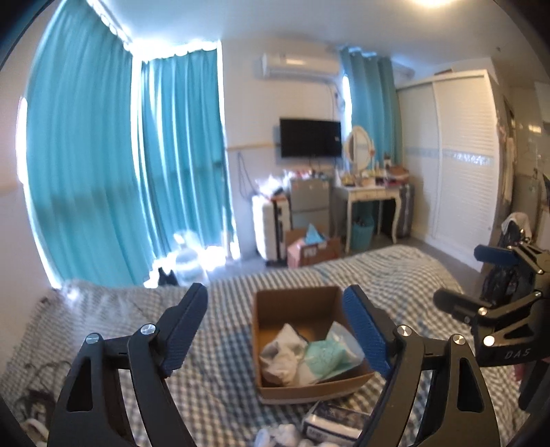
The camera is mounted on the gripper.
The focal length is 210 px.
the camera and the white cloth at column 283, row 355 less than 550mm apart? Write 1 for yes and 0 for no.
Answer:
1
If I'm looking through this camera, how far away is the green packet at column 327, row 355?
Answer:
approximately 312mm
Distance of the point at column 243, row 255 from camera < 5000mm? Write 1 for yes and 0 for no.
Answer:
1
i need the depth for the cardboard box at column 295, row 300
Answer:
approximately 445mm
I need the actual distance from the white cloth at column 283, row 355 to the green packet at column 327, row 355, not the on-screen one.
Answer:
approximately 76mm
From where this photo was taken, how far away is the point at column 198, row 173?
Answer:
approximately 2082mm
what depth is the point at column 187, row 391 at
Answer:
approximately 289mm
